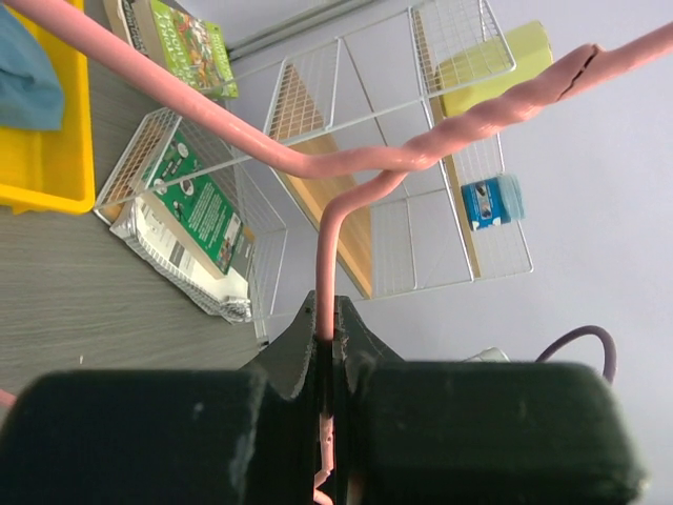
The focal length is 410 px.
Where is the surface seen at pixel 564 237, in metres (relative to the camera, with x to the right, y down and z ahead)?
(0.389, -0.030, 0.703)

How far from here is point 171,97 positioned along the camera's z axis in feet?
0.27

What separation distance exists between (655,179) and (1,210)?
0.89 meters

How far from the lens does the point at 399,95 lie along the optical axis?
811 mm

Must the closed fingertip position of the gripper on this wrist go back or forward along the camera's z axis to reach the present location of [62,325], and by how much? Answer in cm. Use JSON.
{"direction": "forward", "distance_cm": 28.3}

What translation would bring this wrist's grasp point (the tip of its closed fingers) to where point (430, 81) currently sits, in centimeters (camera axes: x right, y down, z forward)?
(9.0, -18.0, 23.5)

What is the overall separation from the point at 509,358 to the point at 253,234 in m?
0.52

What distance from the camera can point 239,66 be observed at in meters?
0.92

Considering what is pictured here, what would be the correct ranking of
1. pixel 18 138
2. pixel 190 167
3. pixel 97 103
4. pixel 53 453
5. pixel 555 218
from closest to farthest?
1. pixel 53 453
2. pixel 18 138
3. pixel 97 103
4. pixel 190 167
5. pixel 555 218

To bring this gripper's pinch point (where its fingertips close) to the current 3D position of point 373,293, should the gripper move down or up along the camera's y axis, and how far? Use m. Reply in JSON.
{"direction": "down", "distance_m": 0.040}

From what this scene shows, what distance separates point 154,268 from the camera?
56.7 cm

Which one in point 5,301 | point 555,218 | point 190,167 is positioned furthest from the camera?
point 555,218

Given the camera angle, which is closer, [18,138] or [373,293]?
[18,138]

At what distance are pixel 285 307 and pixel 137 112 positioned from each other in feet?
1.50

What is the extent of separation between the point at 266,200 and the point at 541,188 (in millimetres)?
496

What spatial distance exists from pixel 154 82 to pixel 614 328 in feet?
2.57

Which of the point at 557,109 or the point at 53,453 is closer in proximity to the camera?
the point at 53,453

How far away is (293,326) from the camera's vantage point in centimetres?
11.2

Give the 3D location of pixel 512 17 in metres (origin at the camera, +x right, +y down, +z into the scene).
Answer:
(0.318, -0.430, 0.740)

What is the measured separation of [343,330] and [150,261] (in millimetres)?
499

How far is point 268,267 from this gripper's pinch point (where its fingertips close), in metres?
0.63

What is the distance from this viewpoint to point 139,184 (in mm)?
521

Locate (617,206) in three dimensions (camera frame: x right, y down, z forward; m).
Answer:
(0.466, -0.080, 0.678)

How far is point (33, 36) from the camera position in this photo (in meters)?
0.46

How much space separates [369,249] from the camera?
0.67 metres

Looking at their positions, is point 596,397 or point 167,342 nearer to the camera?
point 596,397

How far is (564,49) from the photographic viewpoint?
712 millimetres
